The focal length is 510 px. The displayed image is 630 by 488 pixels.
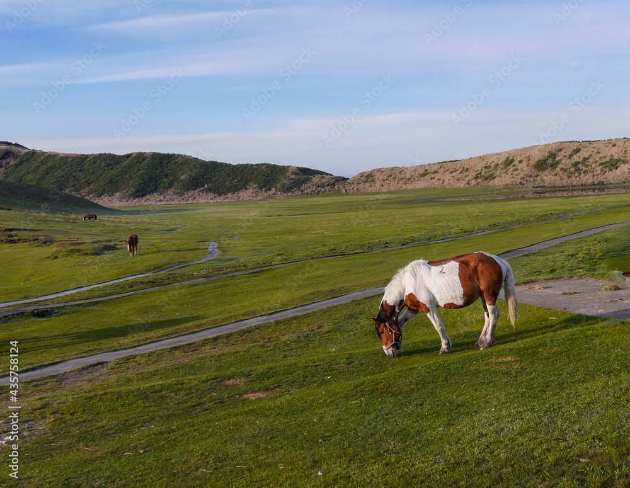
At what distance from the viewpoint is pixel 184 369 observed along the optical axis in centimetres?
2423

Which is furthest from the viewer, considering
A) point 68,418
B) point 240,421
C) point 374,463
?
point 68,418

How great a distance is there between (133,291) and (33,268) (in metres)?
22.8

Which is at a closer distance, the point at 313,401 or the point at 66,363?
the point at 313,401

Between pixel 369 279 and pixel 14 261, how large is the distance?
50.8 meters

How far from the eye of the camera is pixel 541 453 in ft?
30.5

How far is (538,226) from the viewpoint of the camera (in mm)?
74000

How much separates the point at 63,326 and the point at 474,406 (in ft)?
110

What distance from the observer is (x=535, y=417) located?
1093 centimetres

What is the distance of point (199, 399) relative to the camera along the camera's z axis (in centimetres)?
1888

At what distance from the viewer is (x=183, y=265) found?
208 feet

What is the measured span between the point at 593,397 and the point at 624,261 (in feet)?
92.5

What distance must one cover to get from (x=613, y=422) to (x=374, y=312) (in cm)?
2114

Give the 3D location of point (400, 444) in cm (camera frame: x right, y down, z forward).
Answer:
(187, 441, 1116)

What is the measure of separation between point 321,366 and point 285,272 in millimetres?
32821

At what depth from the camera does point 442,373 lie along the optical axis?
1605 centimetres

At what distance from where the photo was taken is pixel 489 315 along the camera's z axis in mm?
18297

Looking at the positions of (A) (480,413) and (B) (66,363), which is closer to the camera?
(A) (480,413)

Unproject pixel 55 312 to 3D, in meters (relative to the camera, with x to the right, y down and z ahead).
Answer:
(-21.29, 5.59, 41.75)

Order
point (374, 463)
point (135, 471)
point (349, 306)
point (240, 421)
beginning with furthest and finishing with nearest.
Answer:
point (349, 306), point (240, 421), point (135, 471), point (374, 463)

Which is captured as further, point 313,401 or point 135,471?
point 313,401

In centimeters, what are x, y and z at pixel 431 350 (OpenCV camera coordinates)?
(458, 417, 1991)

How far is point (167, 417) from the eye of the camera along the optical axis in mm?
17328
